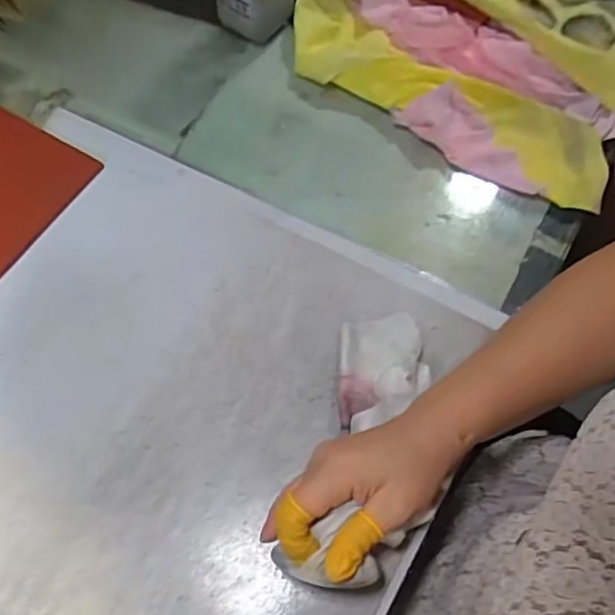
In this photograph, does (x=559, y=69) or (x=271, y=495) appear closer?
(x=271, y=495)

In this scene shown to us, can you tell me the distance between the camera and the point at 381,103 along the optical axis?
1.803 ft

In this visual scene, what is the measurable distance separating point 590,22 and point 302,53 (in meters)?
0.238

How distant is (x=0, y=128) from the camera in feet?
1.802

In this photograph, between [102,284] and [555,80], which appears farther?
[555,80]

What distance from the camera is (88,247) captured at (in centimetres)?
48.0

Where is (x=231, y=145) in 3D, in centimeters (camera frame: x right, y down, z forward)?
(-6.5, -13.5, 53.1)

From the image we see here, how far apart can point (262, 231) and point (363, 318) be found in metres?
0.109

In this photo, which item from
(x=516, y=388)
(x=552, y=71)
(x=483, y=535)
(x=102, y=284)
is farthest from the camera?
(x=552, y=71)

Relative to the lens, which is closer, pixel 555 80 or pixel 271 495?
pixel 271 495

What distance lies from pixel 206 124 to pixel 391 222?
0.603ft

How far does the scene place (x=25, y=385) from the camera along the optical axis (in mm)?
429

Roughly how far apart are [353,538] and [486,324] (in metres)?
0.197

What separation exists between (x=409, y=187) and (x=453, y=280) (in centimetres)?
9.2

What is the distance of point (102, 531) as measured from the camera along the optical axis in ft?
1.247

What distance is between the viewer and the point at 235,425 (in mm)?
414

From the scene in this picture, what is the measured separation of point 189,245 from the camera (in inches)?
19.00

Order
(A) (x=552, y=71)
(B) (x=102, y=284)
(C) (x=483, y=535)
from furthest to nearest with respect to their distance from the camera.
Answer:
(A) (x=552, y=71) → (B) (x=102, y=284) → (C) (x=483, y=535)

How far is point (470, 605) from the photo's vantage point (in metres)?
0.386

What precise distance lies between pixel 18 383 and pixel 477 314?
336mm

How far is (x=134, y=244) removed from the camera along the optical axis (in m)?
0.482

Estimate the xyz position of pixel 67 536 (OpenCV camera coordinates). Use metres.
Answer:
(-0.156, 0.149, 0.378)

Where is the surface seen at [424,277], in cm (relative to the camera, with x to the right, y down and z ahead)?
(8.7, -2.1, 46.9)
